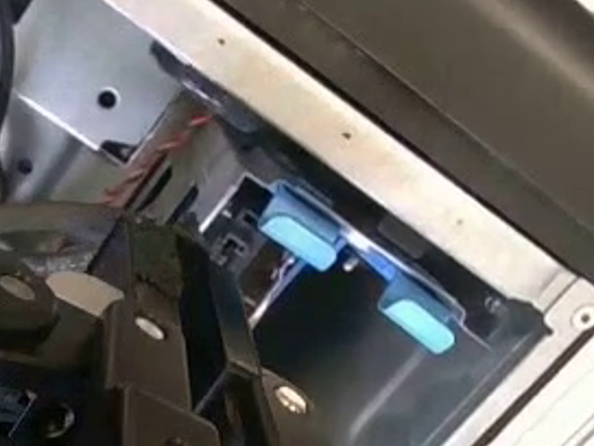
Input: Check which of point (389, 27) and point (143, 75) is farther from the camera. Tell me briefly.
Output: The more distant is point (143, 75).
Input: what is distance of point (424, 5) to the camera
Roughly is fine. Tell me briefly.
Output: Somewhere near 16 cm.
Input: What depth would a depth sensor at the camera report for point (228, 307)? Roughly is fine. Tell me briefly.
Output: 15 cm from the camera.
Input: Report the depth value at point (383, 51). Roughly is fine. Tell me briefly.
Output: About 16 cm from the camera.
